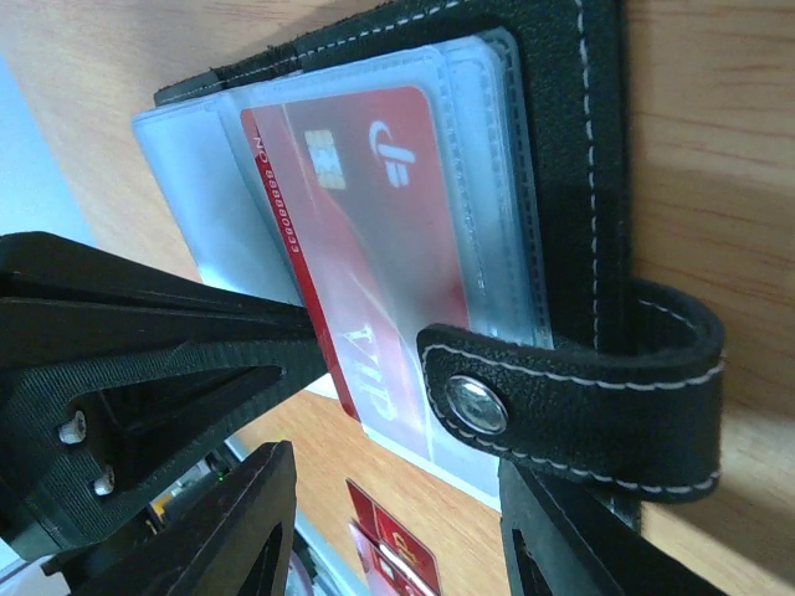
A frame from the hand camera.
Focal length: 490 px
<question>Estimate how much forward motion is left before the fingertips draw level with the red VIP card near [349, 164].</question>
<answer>0.5 inches.</answer>
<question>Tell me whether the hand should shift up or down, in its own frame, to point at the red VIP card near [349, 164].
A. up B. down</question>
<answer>A. up</answer>
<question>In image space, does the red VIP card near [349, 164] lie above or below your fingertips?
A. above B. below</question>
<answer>A. above</answer>
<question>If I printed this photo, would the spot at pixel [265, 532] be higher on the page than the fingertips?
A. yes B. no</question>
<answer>B. no</answer>
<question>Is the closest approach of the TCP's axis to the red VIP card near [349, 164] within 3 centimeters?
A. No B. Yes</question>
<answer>A. No</answer>
